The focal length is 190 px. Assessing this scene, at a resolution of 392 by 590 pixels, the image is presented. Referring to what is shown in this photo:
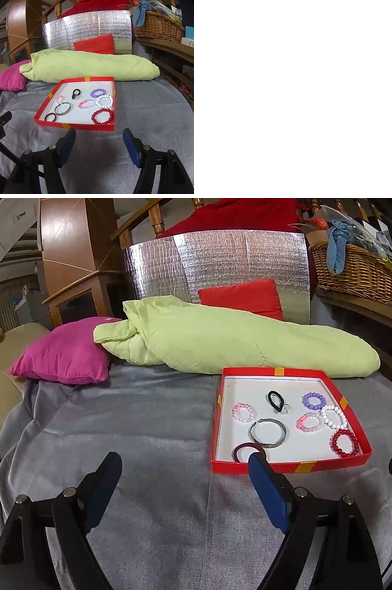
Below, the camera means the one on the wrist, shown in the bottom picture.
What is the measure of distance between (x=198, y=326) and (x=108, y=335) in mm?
264

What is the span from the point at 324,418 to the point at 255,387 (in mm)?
171

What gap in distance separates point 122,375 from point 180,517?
464 mm

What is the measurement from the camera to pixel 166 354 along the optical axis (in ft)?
1.49

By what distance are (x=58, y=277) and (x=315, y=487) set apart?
1.31 metres

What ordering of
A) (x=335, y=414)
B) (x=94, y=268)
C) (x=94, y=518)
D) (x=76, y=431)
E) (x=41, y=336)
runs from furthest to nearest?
(x=41, y=336) → (x=94, y=268) → (x=76, y=431) → (x=335, y=414) → (x=94, y=518)

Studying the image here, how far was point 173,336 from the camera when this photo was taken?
0.44 metres

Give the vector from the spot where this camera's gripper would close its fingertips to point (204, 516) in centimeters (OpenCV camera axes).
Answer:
(2.3, 10.9, 6.6)

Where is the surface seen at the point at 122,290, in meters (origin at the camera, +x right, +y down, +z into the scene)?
(-0.413, -0.612, 0.895)

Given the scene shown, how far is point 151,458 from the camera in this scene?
286mm

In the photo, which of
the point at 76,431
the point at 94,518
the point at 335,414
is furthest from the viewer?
the point at 76,431

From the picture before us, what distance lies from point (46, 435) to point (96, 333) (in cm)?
33.4

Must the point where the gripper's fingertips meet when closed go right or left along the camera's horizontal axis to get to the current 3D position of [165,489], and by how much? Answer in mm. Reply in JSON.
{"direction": "left", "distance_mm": 33}

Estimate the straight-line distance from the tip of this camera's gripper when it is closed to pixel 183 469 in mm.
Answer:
152

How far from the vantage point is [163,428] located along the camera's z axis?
0.34 meters

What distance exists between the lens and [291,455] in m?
0.25

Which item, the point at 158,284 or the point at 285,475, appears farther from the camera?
the point at 158,284

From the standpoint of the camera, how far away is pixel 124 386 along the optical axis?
529mm

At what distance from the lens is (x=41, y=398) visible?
44.1 centimetres

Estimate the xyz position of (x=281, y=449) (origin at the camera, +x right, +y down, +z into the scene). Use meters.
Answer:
(0.136, 0.084, 0.258)

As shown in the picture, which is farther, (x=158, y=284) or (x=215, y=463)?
(x=158, y=284)

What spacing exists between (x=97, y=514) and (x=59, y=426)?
18.51 inches

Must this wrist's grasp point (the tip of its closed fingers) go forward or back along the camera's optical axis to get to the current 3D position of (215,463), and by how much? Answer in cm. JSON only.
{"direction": "forward", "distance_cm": 10.8}

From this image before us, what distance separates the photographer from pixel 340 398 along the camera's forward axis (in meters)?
0.30

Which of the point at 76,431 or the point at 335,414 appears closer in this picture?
the point at 335,414

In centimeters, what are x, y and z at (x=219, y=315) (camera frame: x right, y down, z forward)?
(6.2, -19.9, 43.7)

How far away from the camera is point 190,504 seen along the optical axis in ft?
0.69
